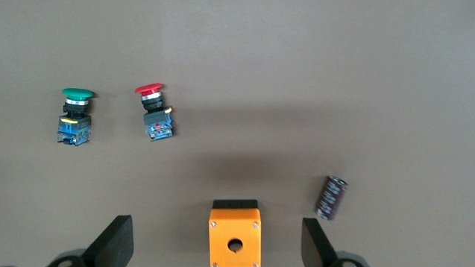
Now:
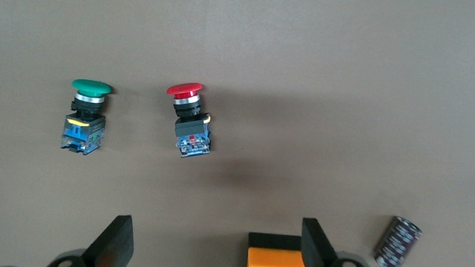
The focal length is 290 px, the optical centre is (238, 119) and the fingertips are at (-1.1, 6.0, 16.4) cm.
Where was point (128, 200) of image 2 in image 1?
[113, 180]
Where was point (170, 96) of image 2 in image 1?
[138, 95]
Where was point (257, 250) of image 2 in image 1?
[218, 211]
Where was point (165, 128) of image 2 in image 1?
[138, 120]
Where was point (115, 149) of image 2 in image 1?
[100, 141]
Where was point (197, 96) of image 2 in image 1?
[158, 93]
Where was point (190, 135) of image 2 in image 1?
[156, 123]
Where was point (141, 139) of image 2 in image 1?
[119, 130]
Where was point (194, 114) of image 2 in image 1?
[158, 106]
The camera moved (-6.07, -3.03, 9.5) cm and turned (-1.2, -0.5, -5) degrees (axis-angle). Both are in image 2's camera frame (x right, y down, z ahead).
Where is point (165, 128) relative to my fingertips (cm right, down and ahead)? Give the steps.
Same point in image 1: (138, 120)
Lens distortion: small
Corrected for the turn = (138, 120) rotated by (1.2, 0.5, 5) degrees = (141, 105)
Shift in x = 141 − 165 = -24 px
Pixels from centre = 141 − 238 = -97 px
Depth = (focal length × move right − pixels from centre × move ahead) / shift = (290 × (-6.07) − (-97) × 9.5) / (-24) = (-1760.3 − (-921.5)) / (-24) = -838.8 / (-24) = 34.9 cm
Right of the camera = (x − centre x) × depth / focal length = (165 − 238) × 34.9 / 290 = -8.8 cm
Down from the camera = (y − centre y) × depth / focal length = (128 − 119) × 34.9 / 290 = 1.1 cm
Offset = (right, down, depth) − fingertips = (-8.8, 1.1, 34.9) − (-1.1, 6.0, 16.4) = (-7.7, -4.9, 18.5) cm
Between the fingers? no
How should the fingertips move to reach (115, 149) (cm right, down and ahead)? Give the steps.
Same point in image 1: (100, 141)
Lens distortion: small
Corrected for the turn = (100, 141) rotated by (1.2, 0.5, 5) degrees = (102, 123)
Shift in y = 123 − 149 = -26 px
Pixels from centre = 123 − 119 = 4 px
Depth = (focal length × move down − pixels from centre × move ahead) / shift = (290 × (-3.03) − 4 × 9.5) / (-26) = (-878.7 − 38) / (-26) = -916.7 / (-26) = 35.3 cm
Right of the camera ≈ -15.2 cm
Down from the camera ≈ 3.7 cm
Offset = (right, down, depth) − fingertips = (-15.2, 3.7, 35.3) − (-1.1, 6.0, 16.4) = (-14.1, -2.3, 18.9) cm
Between the fingers? no
